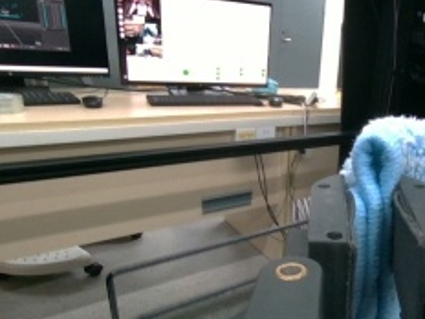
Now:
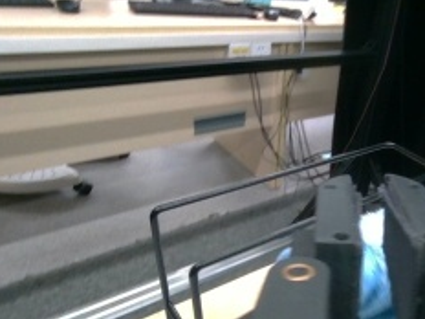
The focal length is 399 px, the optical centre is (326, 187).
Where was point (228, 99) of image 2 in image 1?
[234, 180]
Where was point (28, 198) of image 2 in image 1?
[40, 281]
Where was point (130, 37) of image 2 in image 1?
[146, 126]
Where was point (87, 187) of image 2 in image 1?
[97, 268]
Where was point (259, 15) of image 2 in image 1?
[264, 103]
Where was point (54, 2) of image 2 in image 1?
[80, 100]
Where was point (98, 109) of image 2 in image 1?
[111, 192]
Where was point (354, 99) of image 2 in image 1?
hidden
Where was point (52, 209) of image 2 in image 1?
[61, 291]
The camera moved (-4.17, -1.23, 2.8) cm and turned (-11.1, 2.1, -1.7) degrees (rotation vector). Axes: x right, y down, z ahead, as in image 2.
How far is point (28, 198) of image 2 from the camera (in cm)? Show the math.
In image 1: (40, 281)
Lens distortion: small
With the camera's turn undone = (40, 281) rotated by (11.1, -2.1, 1.7) degrees = (23, 195)
Disparity in x = 23 − 28 = -5 px, too small to triangulate
Estimated depth ≈ 156.7 cm
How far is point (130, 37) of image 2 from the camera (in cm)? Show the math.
In image 1: (146, 126)
Lens distortion: small
With the camera's turn undone = (146, 126) rotated by (11.1, -2.1, 1.7) degrees = (121, 35)
Disparity in x = 121 − 130 = -9 px, too small to triangulate
Estimated depth ≈ 114.3 cm
